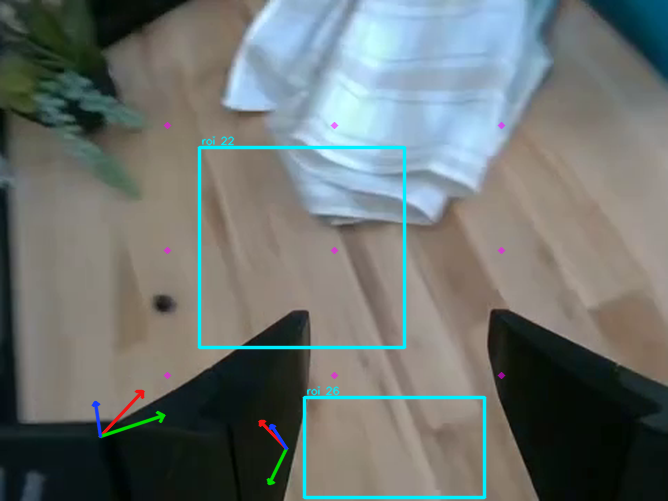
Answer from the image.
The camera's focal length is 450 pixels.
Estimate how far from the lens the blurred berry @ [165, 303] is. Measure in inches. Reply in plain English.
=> I'd estimate 15.0 inches.
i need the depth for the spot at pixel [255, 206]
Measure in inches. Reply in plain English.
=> About 15.4 inches.
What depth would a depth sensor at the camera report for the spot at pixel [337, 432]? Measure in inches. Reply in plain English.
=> Somewhere near 12.2 inches.
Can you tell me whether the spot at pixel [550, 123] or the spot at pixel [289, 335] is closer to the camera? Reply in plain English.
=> The spot at pixel [289, 335], by the look of it.
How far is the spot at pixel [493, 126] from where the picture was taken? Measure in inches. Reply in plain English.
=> Estimated at 12.2 inches.
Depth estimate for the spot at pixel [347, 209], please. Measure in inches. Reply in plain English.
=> Somewhere near 13.4 inches.
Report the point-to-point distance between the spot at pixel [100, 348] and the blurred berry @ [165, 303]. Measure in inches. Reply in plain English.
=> Somewhere around 2.9 inches.
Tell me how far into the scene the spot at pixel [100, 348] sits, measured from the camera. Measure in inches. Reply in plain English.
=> Approximately 15.6 inches.
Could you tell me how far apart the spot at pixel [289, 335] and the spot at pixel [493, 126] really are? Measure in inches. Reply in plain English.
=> roughly 10.7 inches
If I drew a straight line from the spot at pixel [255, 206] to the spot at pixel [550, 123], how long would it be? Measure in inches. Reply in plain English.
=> Best guess: 9.6 inches.
